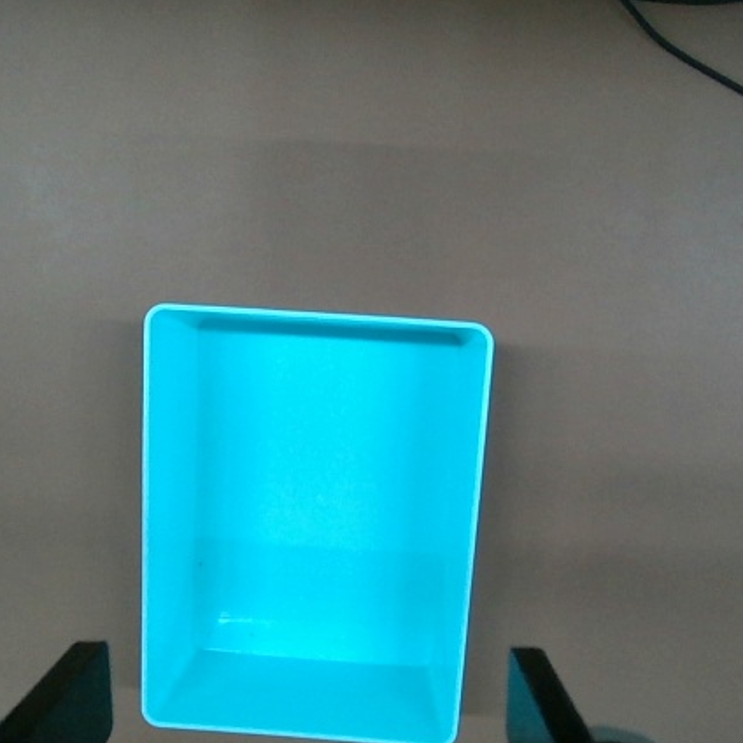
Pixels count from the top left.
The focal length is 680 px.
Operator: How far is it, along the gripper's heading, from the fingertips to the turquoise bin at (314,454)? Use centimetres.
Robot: About 41.1 cm
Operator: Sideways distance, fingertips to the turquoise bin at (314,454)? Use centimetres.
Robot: Left: 2.4 cm
